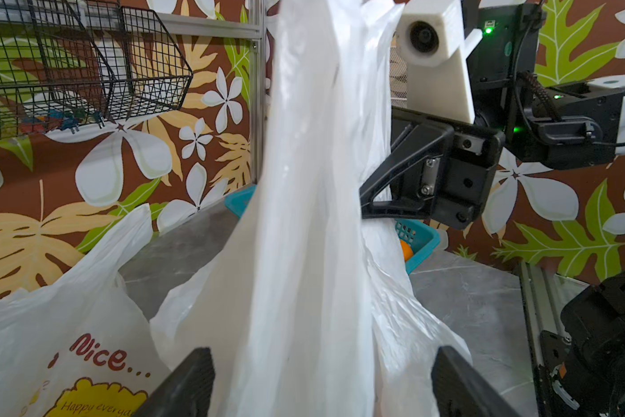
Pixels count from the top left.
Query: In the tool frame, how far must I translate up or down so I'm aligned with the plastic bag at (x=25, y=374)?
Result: 18.2cm down
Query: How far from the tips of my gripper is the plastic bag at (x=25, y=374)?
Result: roughly 35.6cm
